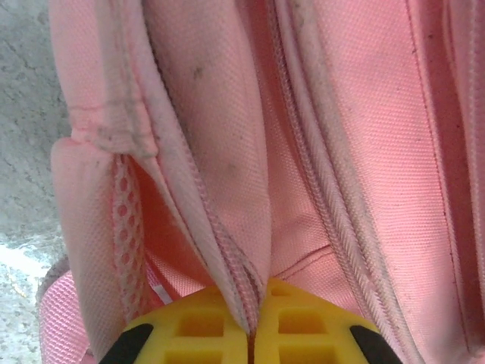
To bring the zipper located at column 322, row 148 to the horizontal middle of the image, push it to the left.
Measured along the camera's axes, the move that sends the zipper located at column 322, row 148 to where the backpack located at column 292, row 140 is comes to 0.4 inches left, 0.1 inches up and 0.1 inches forward.
